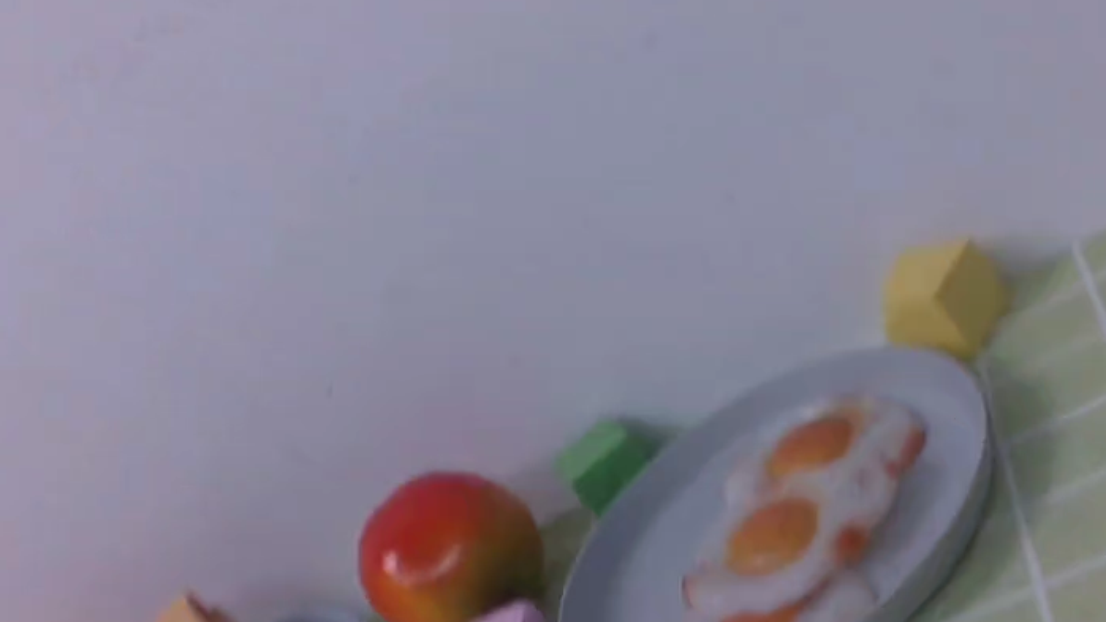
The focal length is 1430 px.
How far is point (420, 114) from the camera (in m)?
0.571
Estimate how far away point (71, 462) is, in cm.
68.6
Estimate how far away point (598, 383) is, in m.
0.641
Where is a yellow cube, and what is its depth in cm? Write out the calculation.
Pixel: (946, 287)
Edge pixels: (886, 282), (1003, 309)
Span in the image = sqrt((1003 - 886)^2 + (309 - 282)^2) = 120 px
Real span: about 4.8 cm
Depth = focal length * real span / span in the image = 1430 * 4.8 / 120 = 57.2 cm
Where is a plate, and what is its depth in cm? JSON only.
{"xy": [622, 592], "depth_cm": 58.3}
